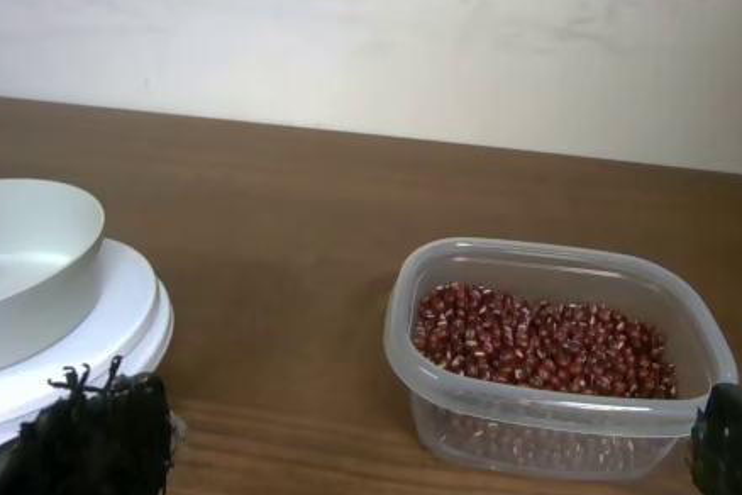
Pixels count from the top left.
(1) Before grasping the bowl at 2,234, does the gripper need to go left? Reply YES or NO.
Solution: YES
(2) Would the gripper still be short of the bowl at 2,234 after advancing 10 centimeters in the direction it points? Reply YES or NO.
Solution: YES
